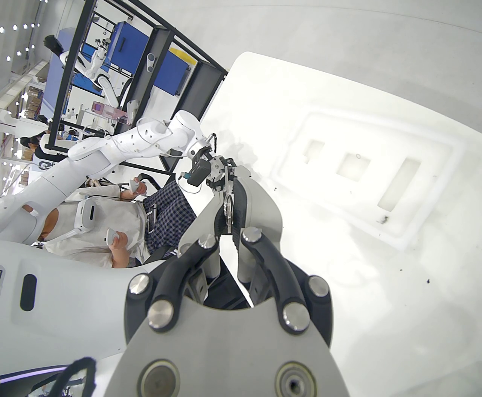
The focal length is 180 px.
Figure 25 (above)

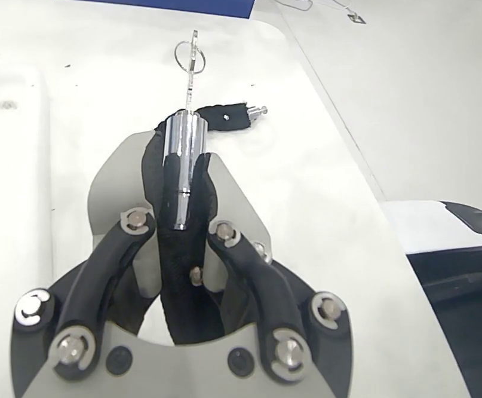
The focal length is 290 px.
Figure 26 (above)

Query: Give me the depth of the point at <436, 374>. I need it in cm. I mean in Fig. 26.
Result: 26 cm
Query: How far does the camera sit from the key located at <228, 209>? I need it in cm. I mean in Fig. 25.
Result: 11 cm
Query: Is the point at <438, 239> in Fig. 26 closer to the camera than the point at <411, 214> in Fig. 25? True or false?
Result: false
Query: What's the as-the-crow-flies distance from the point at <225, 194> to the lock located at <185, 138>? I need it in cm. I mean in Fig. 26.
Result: 3 cm
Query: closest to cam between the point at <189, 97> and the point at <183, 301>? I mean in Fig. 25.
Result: the point at <183, 301>
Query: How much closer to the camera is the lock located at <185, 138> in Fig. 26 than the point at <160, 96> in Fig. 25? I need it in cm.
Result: 245 cm
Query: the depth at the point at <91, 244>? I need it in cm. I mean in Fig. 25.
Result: 79 cm
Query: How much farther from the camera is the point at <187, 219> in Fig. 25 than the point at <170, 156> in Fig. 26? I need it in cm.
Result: 73 cm
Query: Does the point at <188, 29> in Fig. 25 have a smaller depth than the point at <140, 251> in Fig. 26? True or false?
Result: false
